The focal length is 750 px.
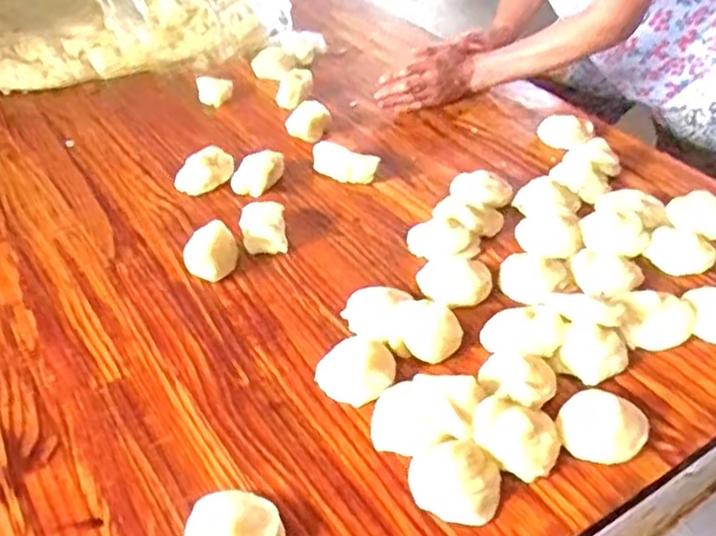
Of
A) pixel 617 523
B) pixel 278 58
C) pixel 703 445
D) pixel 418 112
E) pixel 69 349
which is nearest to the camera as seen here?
pixel 617 523

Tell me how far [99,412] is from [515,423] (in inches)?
16.36

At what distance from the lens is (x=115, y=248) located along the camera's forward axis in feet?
3.185

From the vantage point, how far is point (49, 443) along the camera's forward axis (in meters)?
0.729

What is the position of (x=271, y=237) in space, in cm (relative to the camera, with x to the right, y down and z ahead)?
(-10.9, -3.8, 94.4)

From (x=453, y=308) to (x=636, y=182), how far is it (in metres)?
0.408

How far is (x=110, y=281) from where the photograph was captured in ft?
3.068

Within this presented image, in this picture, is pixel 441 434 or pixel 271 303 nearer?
pixel 441 434

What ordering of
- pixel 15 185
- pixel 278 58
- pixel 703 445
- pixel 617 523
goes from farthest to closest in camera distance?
pixel 278 58 > pixel 15 185 > pixel 703 445 > pixel 617 523

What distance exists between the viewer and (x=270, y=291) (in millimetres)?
911

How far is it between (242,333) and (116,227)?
276 mm

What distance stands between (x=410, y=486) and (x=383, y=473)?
3.1 centimetres

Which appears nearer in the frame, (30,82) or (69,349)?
(69,349)

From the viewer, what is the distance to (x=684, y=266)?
923 mm

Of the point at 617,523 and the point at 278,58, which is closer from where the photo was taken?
the point at 617,523

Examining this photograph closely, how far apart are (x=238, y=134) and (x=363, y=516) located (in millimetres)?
750

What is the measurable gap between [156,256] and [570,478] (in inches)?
22.47

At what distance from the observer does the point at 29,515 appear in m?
0.663

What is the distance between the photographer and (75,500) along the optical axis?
67.9 cm

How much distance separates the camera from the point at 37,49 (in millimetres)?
1285

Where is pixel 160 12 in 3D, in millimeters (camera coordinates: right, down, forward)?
(-381, -493, 1449)

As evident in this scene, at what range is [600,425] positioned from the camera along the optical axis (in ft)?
2.348

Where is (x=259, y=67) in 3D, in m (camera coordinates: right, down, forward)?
(-0.184, -0.375, 1.399)
